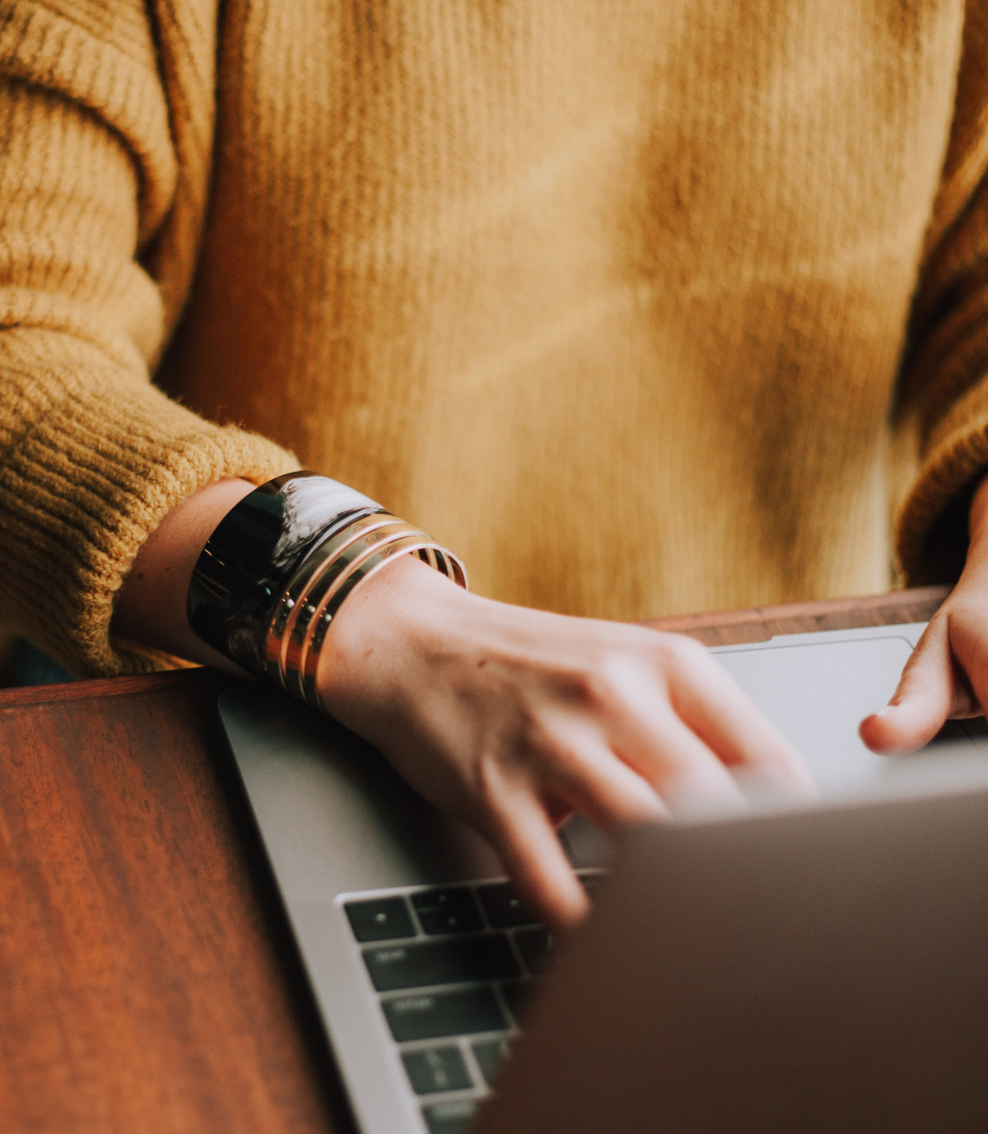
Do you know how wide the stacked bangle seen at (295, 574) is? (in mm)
70 millimeters

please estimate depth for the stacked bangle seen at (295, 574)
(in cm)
Its depth is about 42.8 centimeters.

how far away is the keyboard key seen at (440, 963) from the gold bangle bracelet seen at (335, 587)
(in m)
Straight line: 0.125 meters.

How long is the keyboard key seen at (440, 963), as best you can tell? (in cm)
It's 3.8 centimeters long.

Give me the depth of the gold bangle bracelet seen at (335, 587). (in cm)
About 42.9 centimeters from the camera.

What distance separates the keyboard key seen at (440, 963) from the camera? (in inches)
14.0 inches or so.

